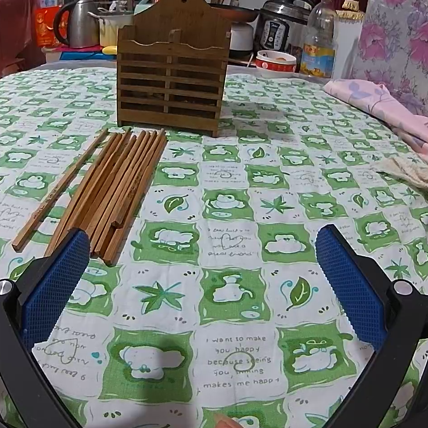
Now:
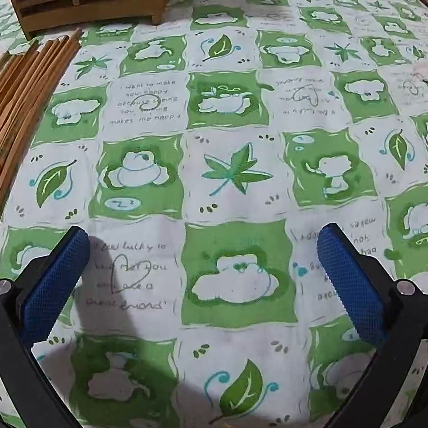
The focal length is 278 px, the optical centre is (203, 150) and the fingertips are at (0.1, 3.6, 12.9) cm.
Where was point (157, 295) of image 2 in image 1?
[247, 249]
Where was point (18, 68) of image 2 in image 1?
[123, 141]
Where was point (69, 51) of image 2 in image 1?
[162, 141]
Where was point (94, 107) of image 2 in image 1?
[192, 173]
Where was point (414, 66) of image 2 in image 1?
[370, 165]
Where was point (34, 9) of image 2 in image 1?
[133, 106]
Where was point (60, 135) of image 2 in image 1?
[172, 182]
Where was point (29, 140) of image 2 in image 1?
[149, 181]
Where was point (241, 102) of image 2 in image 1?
[274, 179]
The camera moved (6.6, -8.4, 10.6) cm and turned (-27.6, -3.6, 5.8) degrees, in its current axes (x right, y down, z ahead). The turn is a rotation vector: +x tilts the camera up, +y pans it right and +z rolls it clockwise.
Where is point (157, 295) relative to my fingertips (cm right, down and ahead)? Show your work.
Match in image 1: (247, 249)
Lens distortion: significant, but it mostly cancels in the depth
With the camera's turn undone = (247, 249) rotated by (27.6, 3.6, -5.8) degrees = (266, 106)
Parallax in y = 106 - 295 = -189 px
Pixels from centre = 106 - 150 = -44 px
Depth = (focal length * move down - pixels from centre * move ahead) / parallax = (278 * (-8.4) - (-44) * 10.6) / (-189) = (-2335.2 - (-466.4)) / (-189) = -1868.8 / (-189) = 9.9 cm
Right of the camera: about -1.9 cm
Down from the camera: about 5.7 cm
From the fingertips = (right, down, depth) - fingertips = (-1.9, 5.7, 9.9) - (0.1, 3.6, 12.9) = (-2.0, 2.1, -3.0) cm
Between the fingers? maybe
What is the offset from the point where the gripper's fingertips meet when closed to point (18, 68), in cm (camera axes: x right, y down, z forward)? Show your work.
Match in image 1: (123, 141)
Lens distortion: too large to triangulate
Estimated depth: about 18.4 cm
Right of the camera: about -15.2 cm
Down from the camera: about -6.8 cm
From the fingertips = (right, down, depth) - fingertips = (-15.2, -6.8, 18.4) - (0.1, 3.6, 12.9) = (-15.3, -10.4, 5.5) cm
Between the fingers? no
